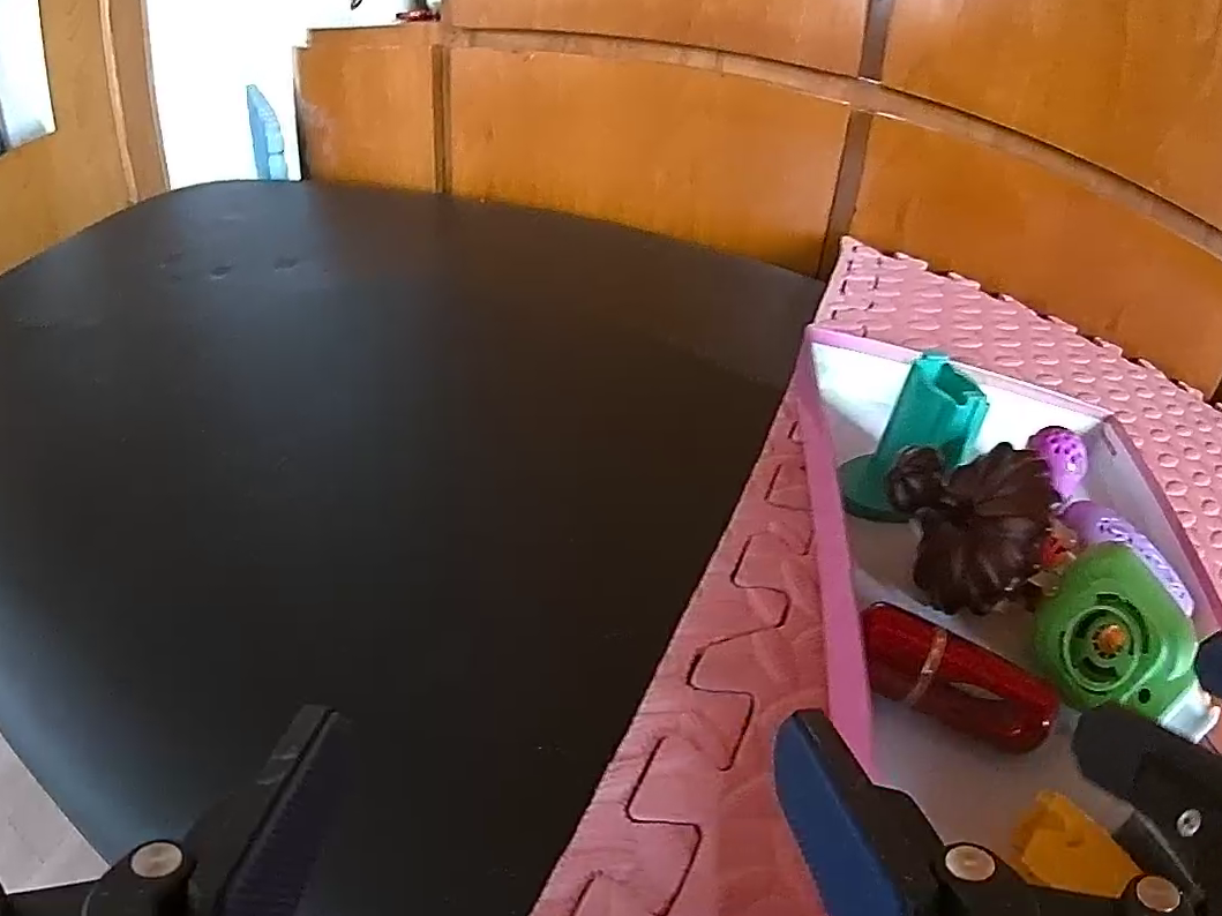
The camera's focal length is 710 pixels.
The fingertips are 7.0 cm off the tabletop.
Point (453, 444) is 0.0 cm above the tabletop.
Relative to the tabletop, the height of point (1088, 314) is 1.9 cm.
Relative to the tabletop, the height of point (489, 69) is 13.2 cm.
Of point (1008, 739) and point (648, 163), point (1008, 739) is lower.
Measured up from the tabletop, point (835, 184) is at 6.3 cm.
